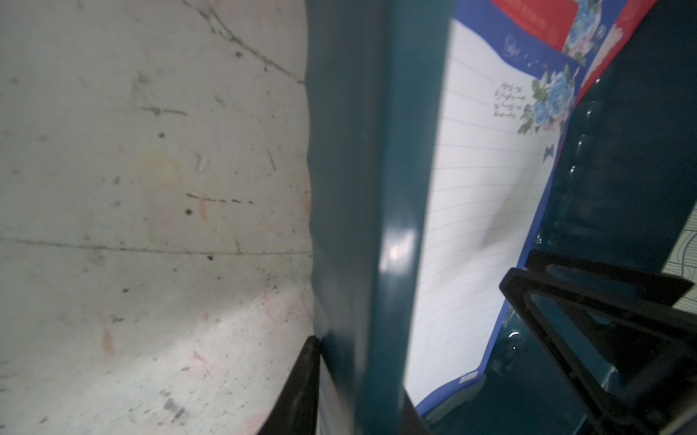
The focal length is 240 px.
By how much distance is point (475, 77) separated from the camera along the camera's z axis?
0.097 meters

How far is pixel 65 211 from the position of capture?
2.66 inches

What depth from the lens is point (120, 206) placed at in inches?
2.88

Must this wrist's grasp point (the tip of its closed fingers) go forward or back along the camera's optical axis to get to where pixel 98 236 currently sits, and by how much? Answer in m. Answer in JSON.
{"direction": "back", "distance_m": 0.023}

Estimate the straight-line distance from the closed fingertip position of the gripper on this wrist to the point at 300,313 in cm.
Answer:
3.1

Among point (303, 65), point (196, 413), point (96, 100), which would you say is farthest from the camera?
point (196, 413)

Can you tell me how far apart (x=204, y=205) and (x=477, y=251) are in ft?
0.471

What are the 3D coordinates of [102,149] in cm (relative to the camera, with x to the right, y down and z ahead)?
(-6.7, -1.6, 6.8)

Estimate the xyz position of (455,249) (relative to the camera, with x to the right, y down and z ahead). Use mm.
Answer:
(61, 19, 134)

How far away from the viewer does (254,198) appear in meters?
0.091

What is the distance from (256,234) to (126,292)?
0.044 metres

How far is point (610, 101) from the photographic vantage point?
0.145 meters

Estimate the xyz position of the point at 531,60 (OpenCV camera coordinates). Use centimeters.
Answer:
(8.3, -6.3, 10.8)

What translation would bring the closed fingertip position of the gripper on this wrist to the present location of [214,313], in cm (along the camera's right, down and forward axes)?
(-5.1, -1.2, 0.2)

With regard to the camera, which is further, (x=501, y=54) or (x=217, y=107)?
(x=501, y=54)

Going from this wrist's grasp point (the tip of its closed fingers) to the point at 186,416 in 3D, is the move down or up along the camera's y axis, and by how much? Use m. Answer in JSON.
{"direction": "down", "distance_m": 0.032}

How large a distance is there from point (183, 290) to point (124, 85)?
0.208 feet

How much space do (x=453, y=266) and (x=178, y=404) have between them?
0.144m

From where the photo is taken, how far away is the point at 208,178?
82mm

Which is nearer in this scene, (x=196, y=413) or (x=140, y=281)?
(x=140, y=281)

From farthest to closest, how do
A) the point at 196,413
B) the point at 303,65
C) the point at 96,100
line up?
1. the point at 196,413
2. the point at 303,65
3. the point at 96,100

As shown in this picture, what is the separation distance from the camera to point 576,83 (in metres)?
0.133

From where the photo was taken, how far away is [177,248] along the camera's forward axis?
84mm

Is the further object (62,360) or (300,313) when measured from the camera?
(300,313)

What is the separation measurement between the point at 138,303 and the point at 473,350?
0.217 meters

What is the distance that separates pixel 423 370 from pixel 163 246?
16.8 centimetres

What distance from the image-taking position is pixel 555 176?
0.535 ft
